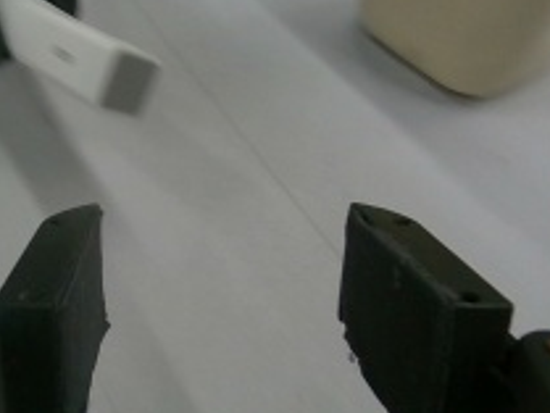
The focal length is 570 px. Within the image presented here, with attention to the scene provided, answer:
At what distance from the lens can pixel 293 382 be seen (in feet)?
0.578

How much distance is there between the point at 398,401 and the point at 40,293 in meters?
0.053

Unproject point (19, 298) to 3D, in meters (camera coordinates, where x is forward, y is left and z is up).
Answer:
(0.068, 0.032, -0.012)

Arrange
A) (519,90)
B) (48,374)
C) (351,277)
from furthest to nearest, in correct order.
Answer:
(519,90)
(351,277)
(48,374)

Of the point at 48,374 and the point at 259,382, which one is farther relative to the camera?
the point at 259,382

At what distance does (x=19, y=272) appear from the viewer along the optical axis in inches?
2.95

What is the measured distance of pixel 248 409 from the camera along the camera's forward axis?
16.9cm

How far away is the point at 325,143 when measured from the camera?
0.787 feet

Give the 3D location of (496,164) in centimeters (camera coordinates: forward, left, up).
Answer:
(24.7, -8.6, 1.7)

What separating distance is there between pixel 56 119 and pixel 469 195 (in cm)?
16.6

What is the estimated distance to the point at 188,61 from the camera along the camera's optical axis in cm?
25.9

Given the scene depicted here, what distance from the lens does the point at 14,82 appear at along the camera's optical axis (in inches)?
9.22

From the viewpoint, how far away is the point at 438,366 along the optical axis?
7.8 cm

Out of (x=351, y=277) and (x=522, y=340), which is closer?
(x=522, y=340)

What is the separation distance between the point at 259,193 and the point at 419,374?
0.143 metres

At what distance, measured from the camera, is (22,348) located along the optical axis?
6.8 centimetres

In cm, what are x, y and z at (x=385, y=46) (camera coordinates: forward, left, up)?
(28.5, -5.0, 7.6)

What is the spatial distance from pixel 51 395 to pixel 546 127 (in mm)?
248

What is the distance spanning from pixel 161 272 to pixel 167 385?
3.9 cm

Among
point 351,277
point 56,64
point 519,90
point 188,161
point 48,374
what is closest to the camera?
point 48,374

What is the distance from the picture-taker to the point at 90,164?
0.215 meters

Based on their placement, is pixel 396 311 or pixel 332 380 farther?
pixel 332 380

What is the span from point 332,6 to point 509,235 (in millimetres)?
145
